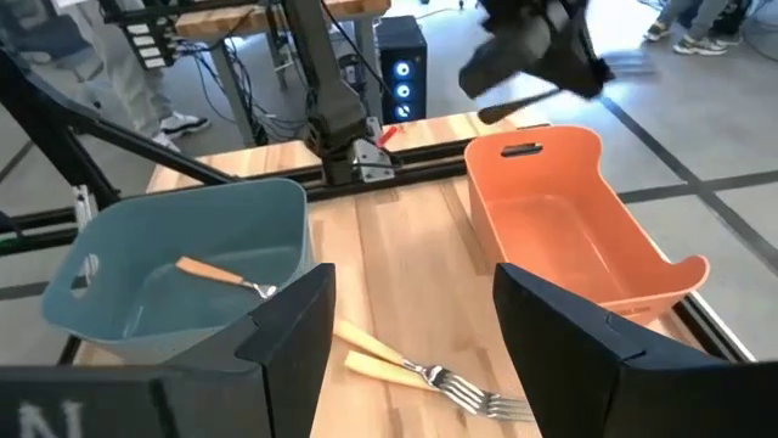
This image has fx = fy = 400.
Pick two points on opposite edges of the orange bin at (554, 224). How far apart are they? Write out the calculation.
Real size ≈ 29.0 cm
Edge pixels: (488, 135), (650, 320)
Size in pixels = sqrt((650 - 488)^2 + (320 - 135)^2) = 246 px
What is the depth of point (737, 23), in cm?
272.2
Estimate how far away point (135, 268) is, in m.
0.536
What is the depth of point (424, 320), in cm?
48.2
